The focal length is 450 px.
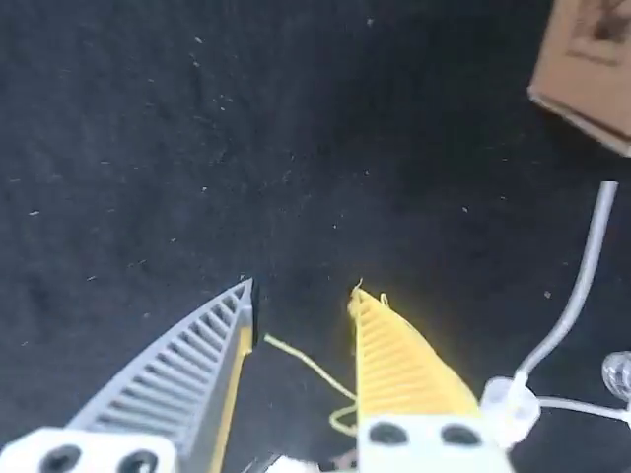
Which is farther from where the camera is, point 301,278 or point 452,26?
point 301,278

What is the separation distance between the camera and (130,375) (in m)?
0.090

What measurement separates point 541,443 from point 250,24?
23.7 cm

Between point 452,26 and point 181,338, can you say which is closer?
point 181,338

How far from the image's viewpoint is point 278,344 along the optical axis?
19.1 centimetres

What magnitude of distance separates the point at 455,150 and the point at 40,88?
0.136m

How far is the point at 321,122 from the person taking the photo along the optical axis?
0.484 feet

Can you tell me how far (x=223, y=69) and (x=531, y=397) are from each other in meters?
0.190

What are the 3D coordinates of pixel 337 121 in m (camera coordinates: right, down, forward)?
(0.011, -0.036, 0.147)

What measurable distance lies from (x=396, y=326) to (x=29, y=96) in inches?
5.19

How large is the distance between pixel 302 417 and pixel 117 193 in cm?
13.1

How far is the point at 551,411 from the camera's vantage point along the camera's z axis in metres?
0.216

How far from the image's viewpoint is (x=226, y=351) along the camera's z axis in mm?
101

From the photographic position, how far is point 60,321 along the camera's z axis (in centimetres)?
18.2

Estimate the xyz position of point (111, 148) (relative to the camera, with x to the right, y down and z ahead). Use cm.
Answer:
(-6.4, -2.7, 15.0)

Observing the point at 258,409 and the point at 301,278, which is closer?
the point at 301,278

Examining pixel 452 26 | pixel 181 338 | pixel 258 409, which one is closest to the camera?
pixel 181 338

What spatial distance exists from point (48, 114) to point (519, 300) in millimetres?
186

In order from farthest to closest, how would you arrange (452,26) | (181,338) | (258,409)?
1. (258,409)
2. (452,26)
3. (181,338)

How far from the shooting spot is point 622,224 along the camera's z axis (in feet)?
0.553

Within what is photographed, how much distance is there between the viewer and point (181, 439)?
77mm

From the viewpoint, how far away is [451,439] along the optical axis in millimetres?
78

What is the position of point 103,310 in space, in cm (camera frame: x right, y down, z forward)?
(-8.0, 3.2, 18.0)
